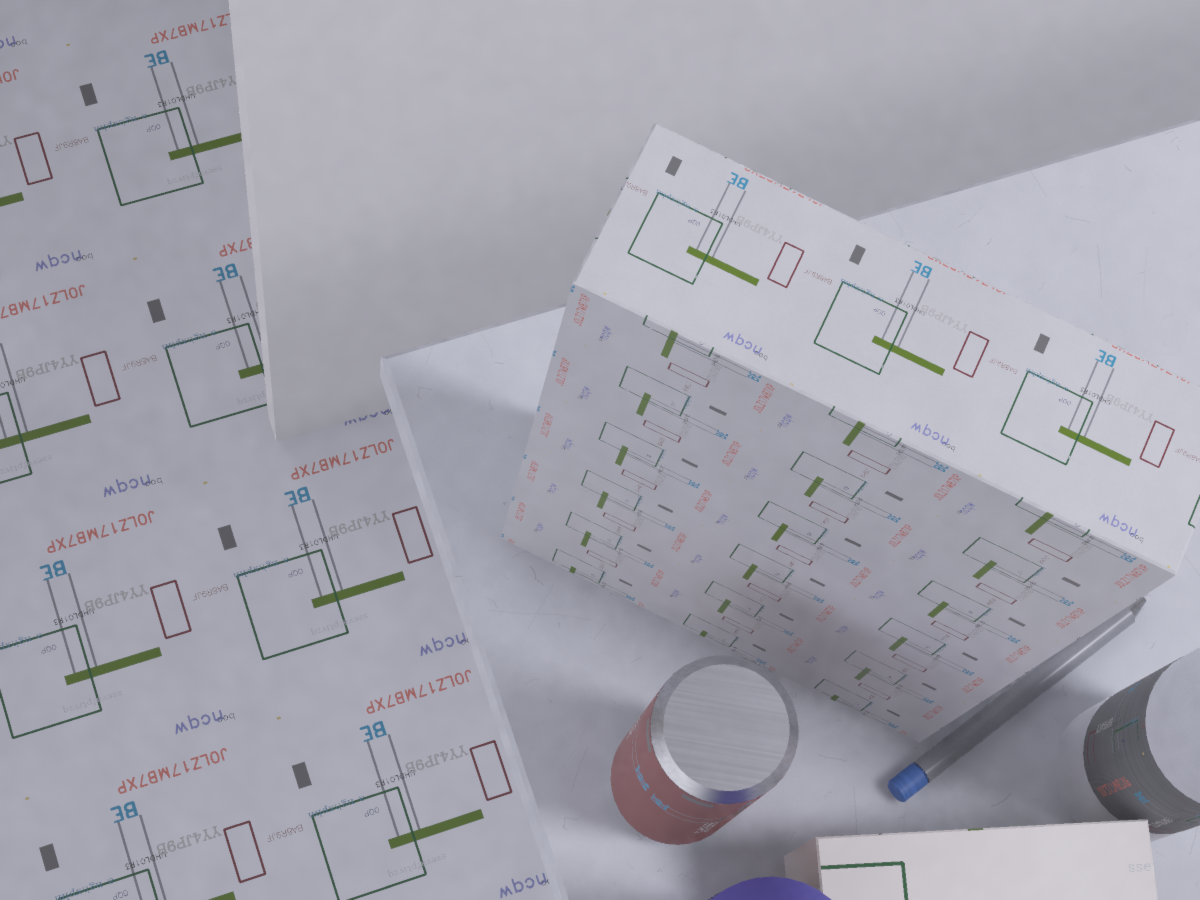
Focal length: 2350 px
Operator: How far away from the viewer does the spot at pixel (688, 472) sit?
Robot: 31.0 in or so.
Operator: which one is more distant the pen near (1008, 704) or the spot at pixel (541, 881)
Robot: The spot at pixel (541, 881) is further away.
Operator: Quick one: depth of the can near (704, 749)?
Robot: 32.4 in.
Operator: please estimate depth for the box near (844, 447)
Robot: 27.6 in, roughly.
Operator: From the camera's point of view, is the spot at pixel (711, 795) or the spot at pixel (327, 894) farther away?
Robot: Probably the spot at pixel (327, 894).
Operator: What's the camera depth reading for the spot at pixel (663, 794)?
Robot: Maybe 33.5 in.
